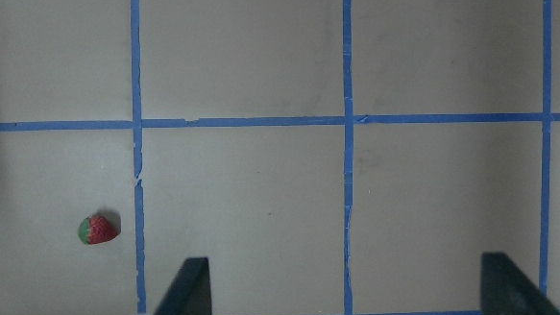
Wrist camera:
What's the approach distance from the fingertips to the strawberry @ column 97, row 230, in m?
0.317 m.

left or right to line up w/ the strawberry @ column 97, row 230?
Left.

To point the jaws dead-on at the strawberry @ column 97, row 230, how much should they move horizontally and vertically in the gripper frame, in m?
0.248 m to the left, 0.114 m down.

